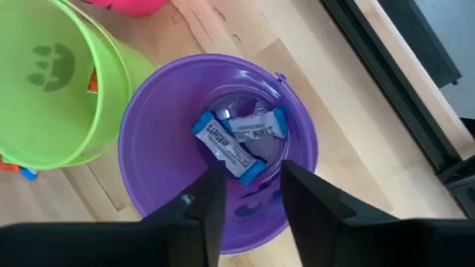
Input: Which is nearer the right edge of the frame, the purple cup near 208,81 or the green cup near 60,126?
[A] the green cup [B] the purple cup
Output: B
Input: From the camera's view, does putting your hand on the left side of the green cup near 60,126 and pushing move the green cup near 60,126 toward the purple cup near 208,81?
[A] yes [B] no
Output: A
